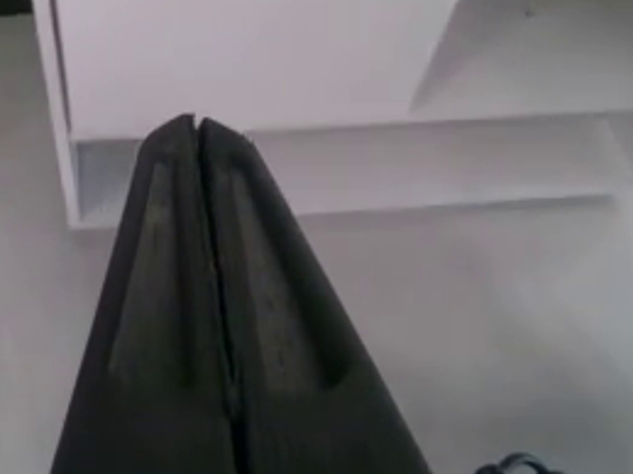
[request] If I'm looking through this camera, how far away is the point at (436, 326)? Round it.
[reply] 70 cm.
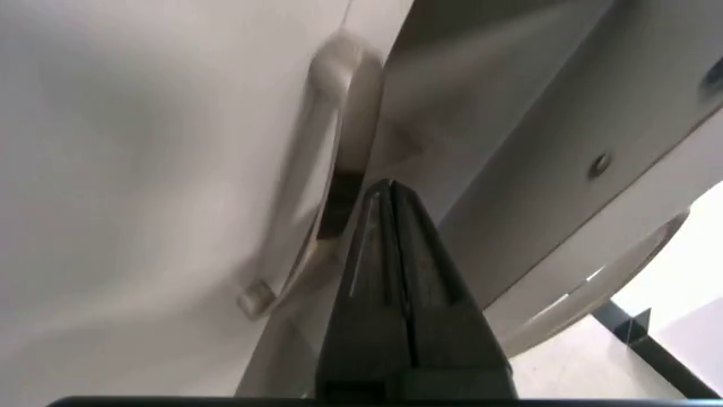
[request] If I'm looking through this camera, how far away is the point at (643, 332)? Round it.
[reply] 127 cm.
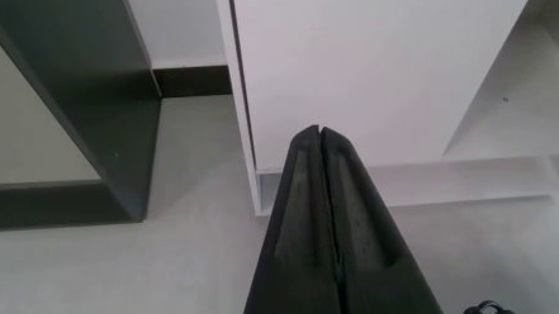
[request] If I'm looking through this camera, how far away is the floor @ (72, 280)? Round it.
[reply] 62 cm.
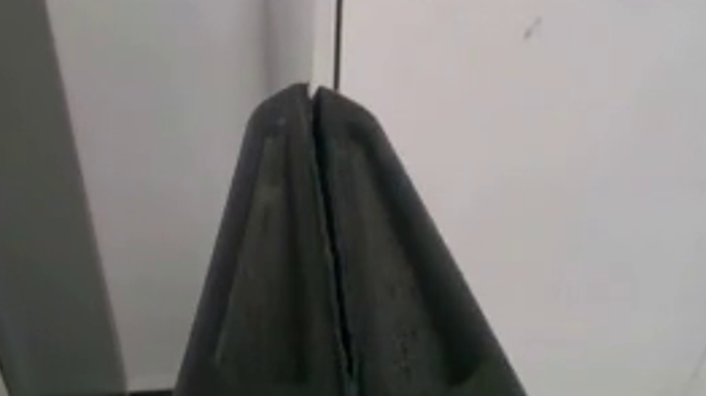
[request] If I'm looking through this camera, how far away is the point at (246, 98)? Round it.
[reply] 75 cm.
